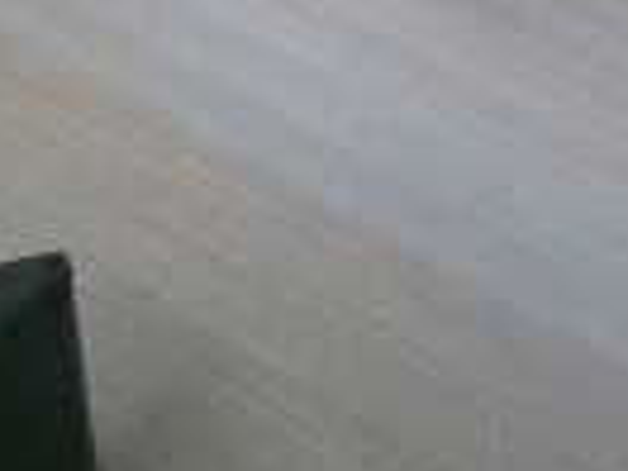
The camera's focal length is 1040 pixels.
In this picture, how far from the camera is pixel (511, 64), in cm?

11.6 cm

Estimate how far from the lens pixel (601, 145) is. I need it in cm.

11.0 cm

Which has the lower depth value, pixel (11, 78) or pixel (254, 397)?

pixel (254, 397)

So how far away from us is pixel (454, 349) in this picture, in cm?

10.2 cm

